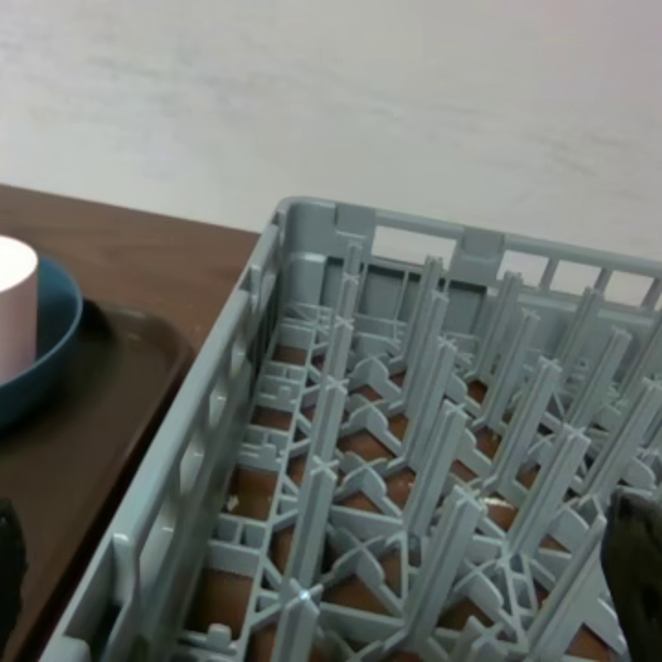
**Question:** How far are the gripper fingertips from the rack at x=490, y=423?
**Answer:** approx. 0.318 meters

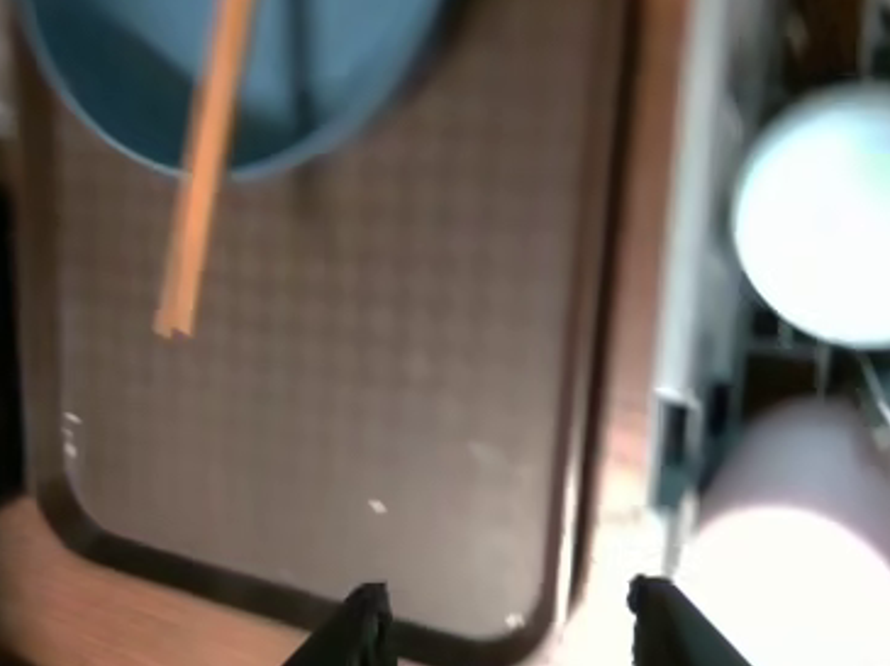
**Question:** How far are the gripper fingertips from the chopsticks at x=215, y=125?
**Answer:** approx. 0.256 meters

